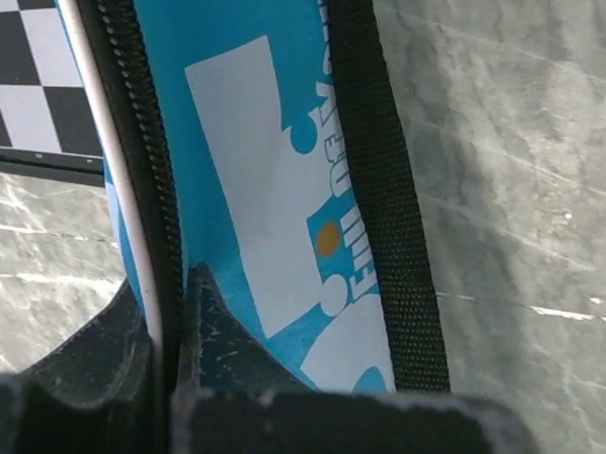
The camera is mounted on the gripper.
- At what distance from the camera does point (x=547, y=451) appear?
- 11.2 in
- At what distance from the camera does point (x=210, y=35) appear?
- 5.3 in
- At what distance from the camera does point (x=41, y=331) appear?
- 16.5 in
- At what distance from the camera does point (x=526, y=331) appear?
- 10.1 in
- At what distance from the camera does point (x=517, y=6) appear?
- 7.6 in
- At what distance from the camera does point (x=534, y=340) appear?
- 10.1 in
